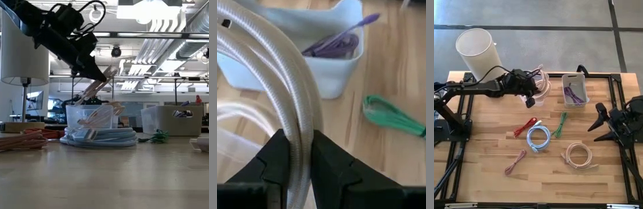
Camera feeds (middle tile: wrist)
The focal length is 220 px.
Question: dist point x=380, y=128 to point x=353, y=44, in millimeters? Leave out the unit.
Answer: 117

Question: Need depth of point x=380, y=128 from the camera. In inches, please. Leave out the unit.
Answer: 11.9

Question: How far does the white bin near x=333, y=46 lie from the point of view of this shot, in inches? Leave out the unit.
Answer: 12.4

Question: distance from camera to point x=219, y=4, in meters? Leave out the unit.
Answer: 0.083

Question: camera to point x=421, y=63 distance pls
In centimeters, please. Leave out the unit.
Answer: 38.2

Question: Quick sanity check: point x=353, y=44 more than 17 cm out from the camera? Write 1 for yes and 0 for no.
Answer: 1

